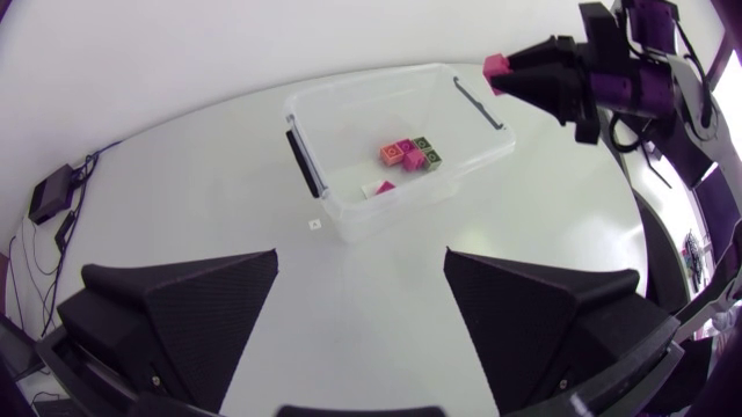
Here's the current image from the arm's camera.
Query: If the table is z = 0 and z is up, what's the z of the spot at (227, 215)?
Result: ~0.0 cm.
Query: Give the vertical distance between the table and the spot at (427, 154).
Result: ~2.4 cm.
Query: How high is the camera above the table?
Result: ~39.9 cm.
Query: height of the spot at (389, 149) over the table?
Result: ~2.5 cm.
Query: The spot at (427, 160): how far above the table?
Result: ~2.7 cm.
